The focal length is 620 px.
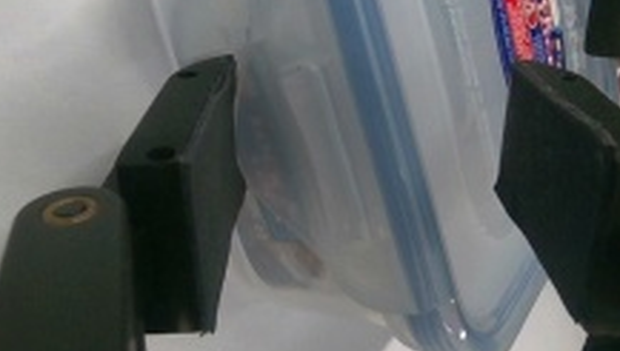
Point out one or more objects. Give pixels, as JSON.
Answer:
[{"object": "container", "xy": [398, 41]}]

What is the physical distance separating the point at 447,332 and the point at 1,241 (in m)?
0.072

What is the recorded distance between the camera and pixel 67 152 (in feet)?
0.347

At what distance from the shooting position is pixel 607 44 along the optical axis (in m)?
0.147

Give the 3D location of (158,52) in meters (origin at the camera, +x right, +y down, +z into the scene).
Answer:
(-0.030, -0.024, 0.122)

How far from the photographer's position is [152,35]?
122 millimetres

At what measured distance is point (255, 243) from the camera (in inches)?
4.92

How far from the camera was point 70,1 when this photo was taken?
0.111m

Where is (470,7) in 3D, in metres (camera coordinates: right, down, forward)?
(0.030, -0.031, 0.112)

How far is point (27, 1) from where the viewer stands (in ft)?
0.345

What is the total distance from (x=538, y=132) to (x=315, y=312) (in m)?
0.069

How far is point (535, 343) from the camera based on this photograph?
0.213 metres

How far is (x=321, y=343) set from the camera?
0.140 metres
